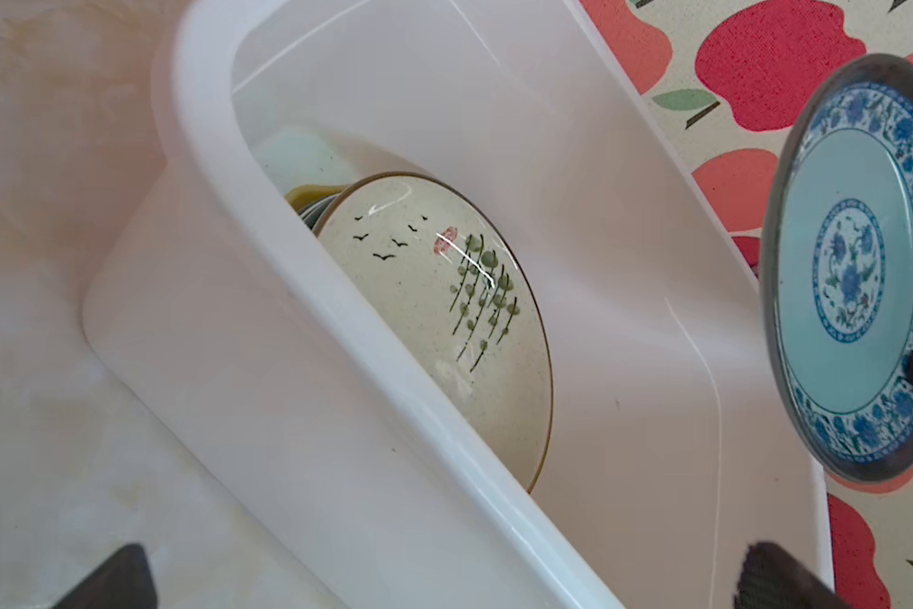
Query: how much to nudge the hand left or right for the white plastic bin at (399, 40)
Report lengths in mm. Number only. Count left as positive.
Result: 27
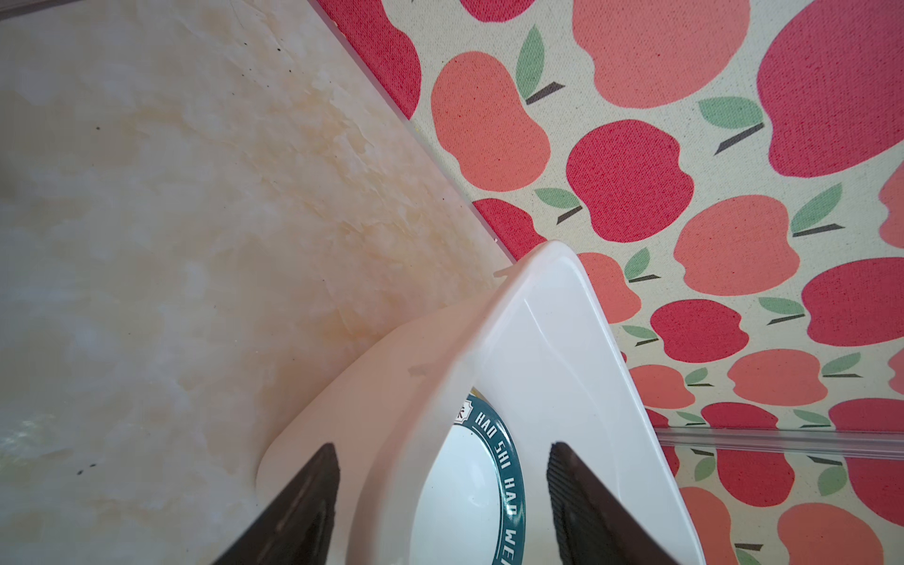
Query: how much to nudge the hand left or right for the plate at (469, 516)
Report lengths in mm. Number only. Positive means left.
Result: -21
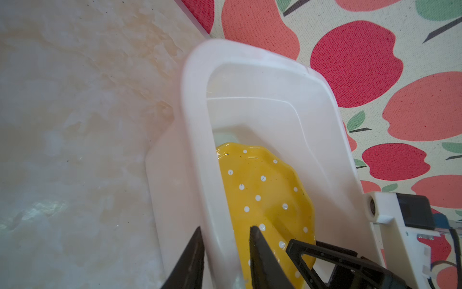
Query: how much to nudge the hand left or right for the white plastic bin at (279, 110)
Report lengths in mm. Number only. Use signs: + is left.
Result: -72
